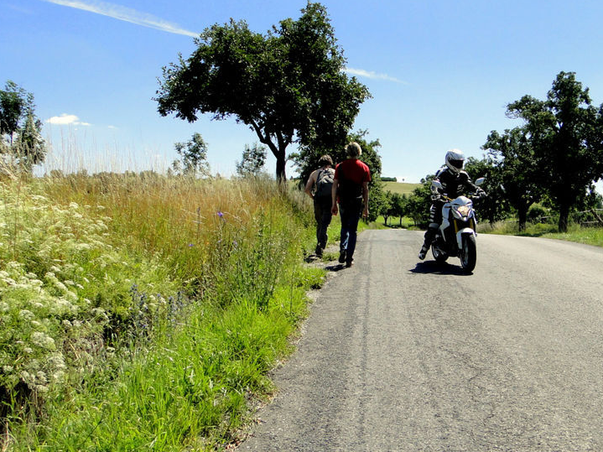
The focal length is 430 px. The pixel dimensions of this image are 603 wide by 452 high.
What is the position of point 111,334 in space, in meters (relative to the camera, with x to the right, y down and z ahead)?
(-1.65, 0.93, 3.82)

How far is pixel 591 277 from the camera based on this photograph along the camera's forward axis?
6.47m

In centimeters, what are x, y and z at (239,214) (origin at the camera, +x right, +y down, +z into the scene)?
(-108, -21, 753)

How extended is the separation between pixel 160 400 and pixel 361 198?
5.69 m

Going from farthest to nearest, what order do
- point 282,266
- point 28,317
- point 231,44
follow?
point 231,44
point 282,266
point 28,317

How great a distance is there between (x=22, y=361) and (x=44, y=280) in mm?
1151

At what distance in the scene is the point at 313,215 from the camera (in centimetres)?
1299

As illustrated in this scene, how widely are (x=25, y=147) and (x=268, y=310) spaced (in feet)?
15.0

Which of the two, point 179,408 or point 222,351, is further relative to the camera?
point 222,351

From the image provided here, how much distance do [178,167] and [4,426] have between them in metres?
6.15

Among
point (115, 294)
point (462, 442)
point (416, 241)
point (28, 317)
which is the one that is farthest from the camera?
point (416, 241)

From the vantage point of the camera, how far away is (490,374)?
3058 mm

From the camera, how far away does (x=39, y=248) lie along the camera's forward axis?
13.1ft

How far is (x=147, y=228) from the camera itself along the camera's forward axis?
18.7ft

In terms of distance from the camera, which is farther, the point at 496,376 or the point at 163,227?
the point at 163,227

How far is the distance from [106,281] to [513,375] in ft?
11.4

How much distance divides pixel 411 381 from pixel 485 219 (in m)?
61.9

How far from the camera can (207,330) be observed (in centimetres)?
351

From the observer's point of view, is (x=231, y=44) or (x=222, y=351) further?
(x=231, y=44)

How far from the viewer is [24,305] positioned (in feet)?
9.94

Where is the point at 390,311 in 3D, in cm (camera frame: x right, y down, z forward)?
(95, 91, 465)

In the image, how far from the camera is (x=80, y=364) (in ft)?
10.2

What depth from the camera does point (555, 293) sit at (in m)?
5.35
